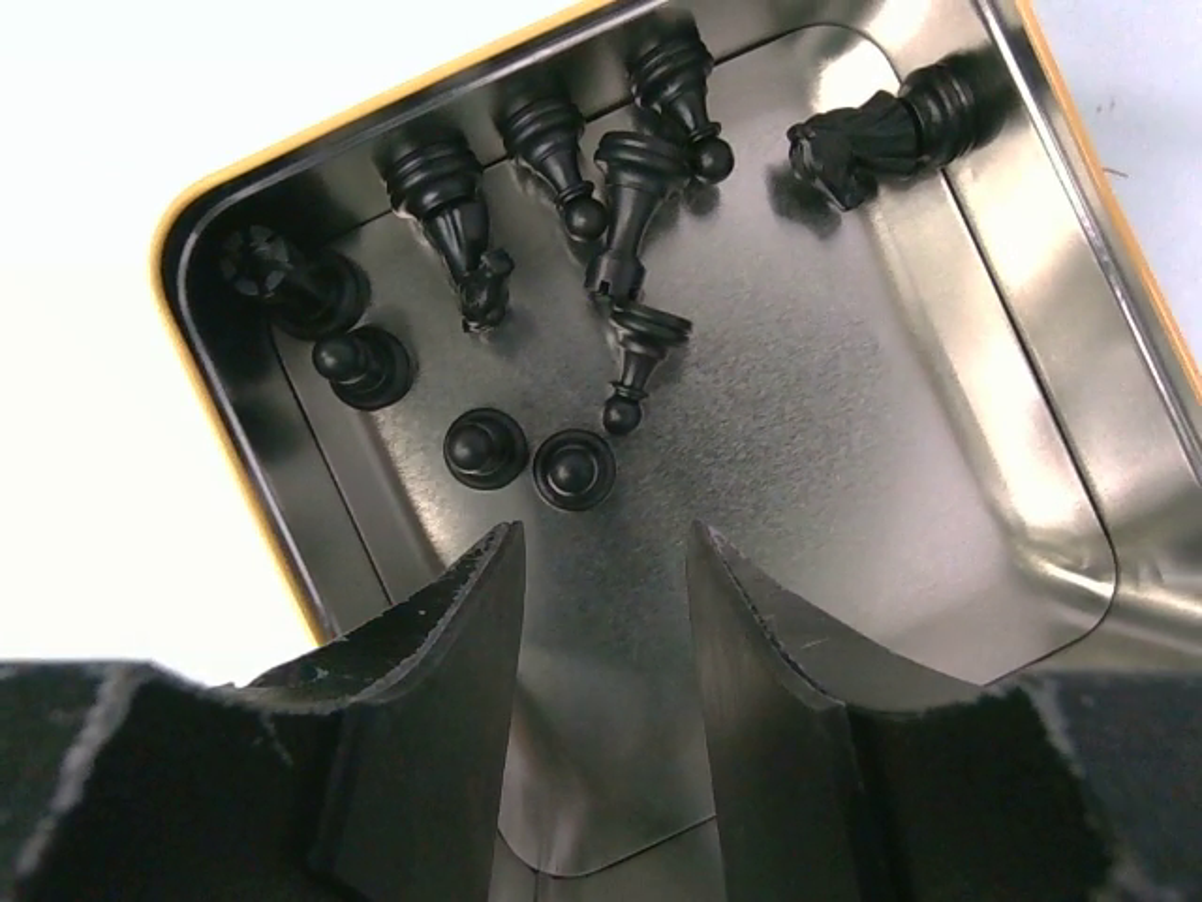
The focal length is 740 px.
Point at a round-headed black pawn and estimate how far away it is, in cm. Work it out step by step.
Position in the image: (573, 461)
Endpoints: (532, 469), (615, 469)
Size in the image = 615 - 532 = 83 px
True size ≈ 2.1 cm
Distance = focal length · true size / size in the image = 740 · 2.1 / 83 = 18.7 cm
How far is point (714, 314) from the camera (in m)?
0.195
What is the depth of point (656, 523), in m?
0.194
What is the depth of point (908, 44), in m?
0.182
